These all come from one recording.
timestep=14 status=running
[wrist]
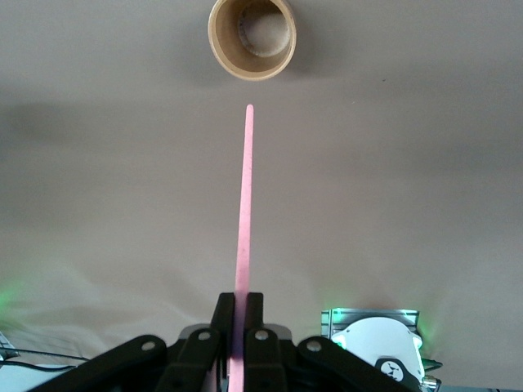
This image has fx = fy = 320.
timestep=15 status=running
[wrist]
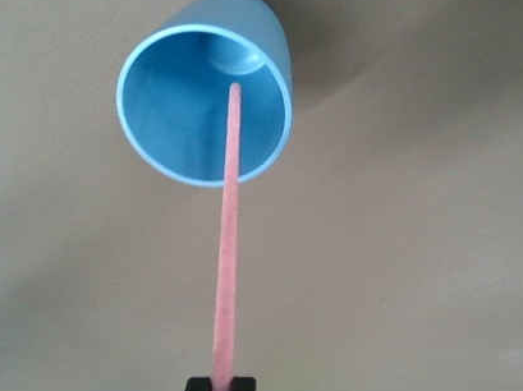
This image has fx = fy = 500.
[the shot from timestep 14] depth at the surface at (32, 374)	87.6 cm
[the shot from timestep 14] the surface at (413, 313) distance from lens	64.3 cm
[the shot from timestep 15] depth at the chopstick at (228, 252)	18.9 cm
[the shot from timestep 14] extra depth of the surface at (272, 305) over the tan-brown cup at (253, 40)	27.0 cm
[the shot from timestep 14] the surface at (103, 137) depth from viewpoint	50.0 cm
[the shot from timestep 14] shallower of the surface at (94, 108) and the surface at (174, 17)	the surface at (174, 17)
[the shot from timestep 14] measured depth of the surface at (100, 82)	45.5 cm
